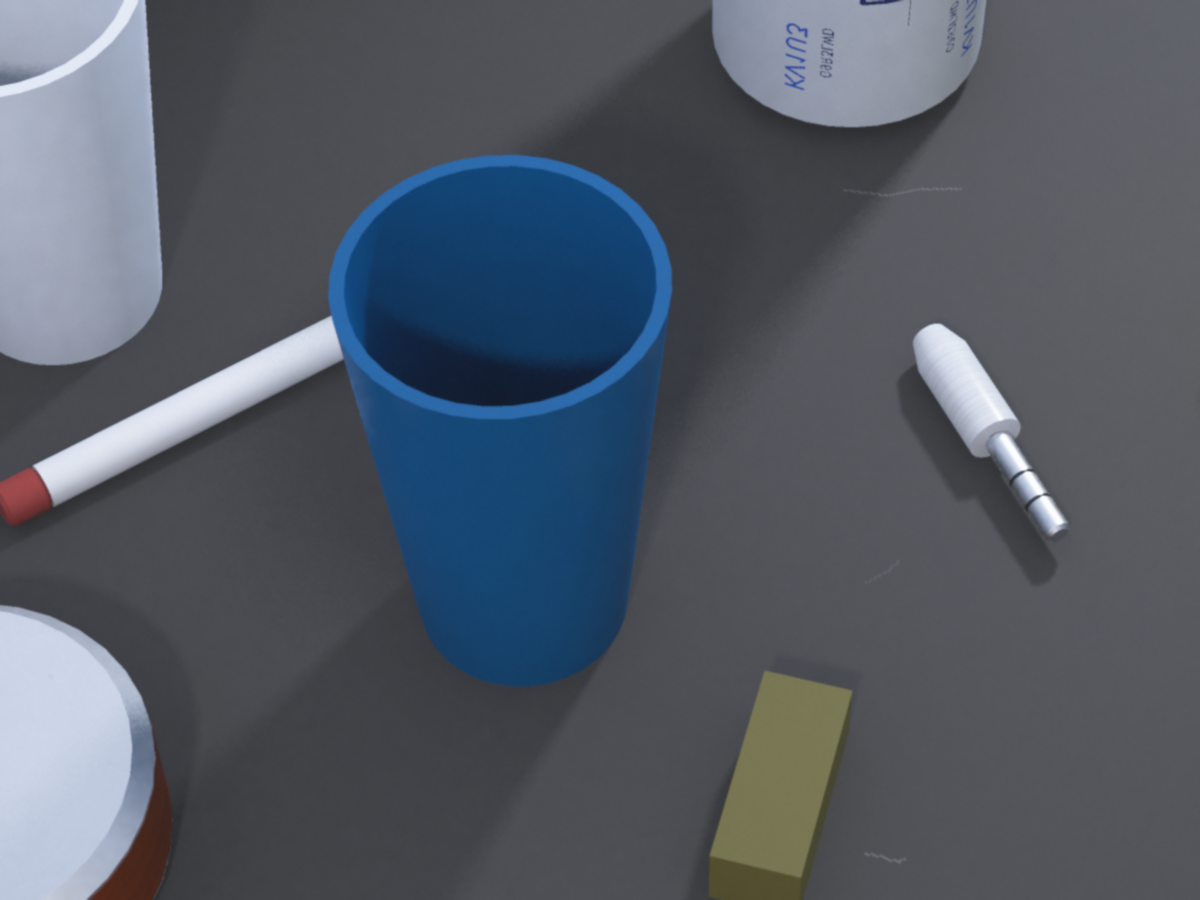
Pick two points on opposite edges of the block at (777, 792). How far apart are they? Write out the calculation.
Physical size ≈ 2.1 cm
Endpoints: (732, 780), (828, 806)
Size in pixels = sqrt((828 - 732)^2 + (806 - 780)^2) = 99 px
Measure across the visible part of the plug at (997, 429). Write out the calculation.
Physical size ≈ 1.3 cm
Endpoints: (969, 449), (1015, 418)
Size in pixels = sqrt((1015 - 969)^2 + (449 - 418)^2) = 55 px
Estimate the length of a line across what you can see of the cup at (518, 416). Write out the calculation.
Physical size ≈ 6.1 cm
Endpoints: (374, 460), (659, 375)
Size in pixels = sqrt((659 - 374)^2 + (460 - 375)^2) = 297 px
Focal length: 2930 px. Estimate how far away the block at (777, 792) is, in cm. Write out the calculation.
Distance from the camera = focal length * physical size / size in pixels = 2930 * 2.1 / 99 = 62.2 cm
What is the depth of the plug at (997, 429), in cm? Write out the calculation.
Distance from the camera = focal length * physical size / size in pixels = 2930 * 1.3 / 55 = 69.3 cm
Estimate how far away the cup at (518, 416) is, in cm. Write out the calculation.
Distance from the camera = focal length * physical size / size in pixels = 2930 * 6.1 / 297 = 60.2 cm
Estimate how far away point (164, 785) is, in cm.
61.1
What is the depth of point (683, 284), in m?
0.71
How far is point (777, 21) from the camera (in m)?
0.71
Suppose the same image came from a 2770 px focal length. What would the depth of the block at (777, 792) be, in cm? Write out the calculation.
Distance from the camera = focal length * physical size / size in pixels = 2770 * 2.1 / 99 = 58.8 cm
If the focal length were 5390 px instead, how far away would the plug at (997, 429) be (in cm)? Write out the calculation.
Distance from the camera = focal length * physical size / size in pixels = 5390 * 1.3 / 55 = 127.4 cm
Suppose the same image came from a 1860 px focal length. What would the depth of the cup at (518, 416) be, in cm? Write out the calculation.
Distance from the camera = focal length * physical size / size in pixels = 1860 * 6.1 / 297 = 38.2 cm
